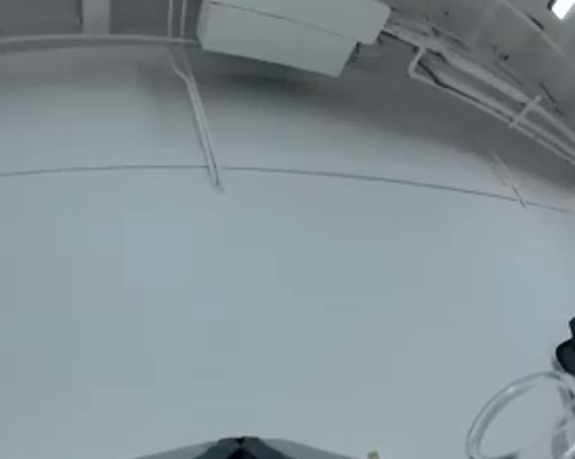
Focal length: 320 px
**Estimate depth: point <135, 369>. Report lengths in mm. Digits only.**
702

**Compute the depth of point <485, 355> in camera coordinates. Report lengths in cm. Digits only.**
124.6

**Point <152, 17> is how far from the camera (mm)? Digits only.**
1626

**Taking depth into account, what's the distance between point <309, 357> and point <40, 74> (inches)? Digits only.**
70.2

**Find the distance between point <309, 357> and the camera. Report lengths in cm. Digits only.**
92.0

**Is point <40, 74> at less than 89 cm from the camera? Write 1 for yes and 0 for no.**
0

